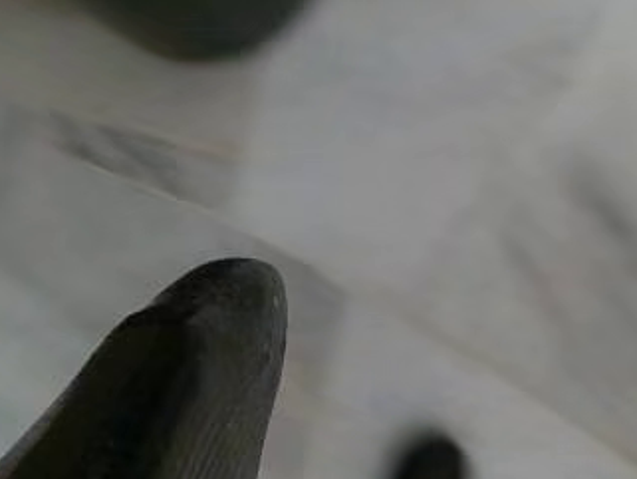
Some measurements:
Question: dist the spot at x=52, y=46 to the spot at x=544, y=183? Answer in inches.
Answer: 20.2 inches

Question: What's the z-distance of the spot at x=52, y=46 from the camera? Answer in inches.
Answer: 33.5 inches

Question: Quick one: depth of the spot at x=592, y=418? Answer in inches.
Answer: 25.2 inches

Question: Under 73 inches from the camera, the spot at x=185, y=201? (yes/no)
Answer: yes

Question: Check whether the distance from the camera to the spot at x=505, y=317 exceeds 60 inches. (yes/no)
Answer: no

